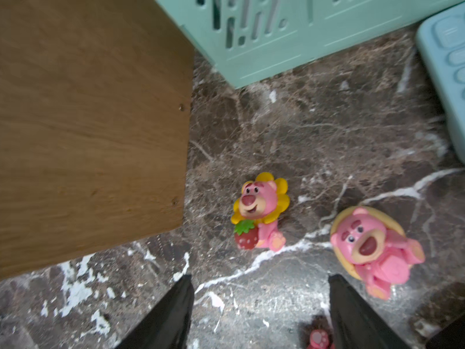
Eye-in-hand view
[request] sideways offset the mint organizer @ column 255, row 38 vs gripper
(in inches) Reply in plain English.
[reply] To line the gripper up with the mint organizer @ column 255, row 38, it needs to move 0.2 inches left.
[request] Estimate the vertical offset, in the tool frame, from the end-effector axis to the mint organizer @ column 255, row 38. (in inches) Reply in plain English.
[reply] Relative to where the jaws point in the wrist view, the mint organizer @ column 255, row 38 is 4.3 inches up.
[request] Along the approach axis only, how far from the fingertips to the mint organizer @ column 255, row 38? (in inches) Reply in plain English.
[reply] The approach depth from the fingertips to the mint organizer @ column 255, row 38 is about 4.5 inches.
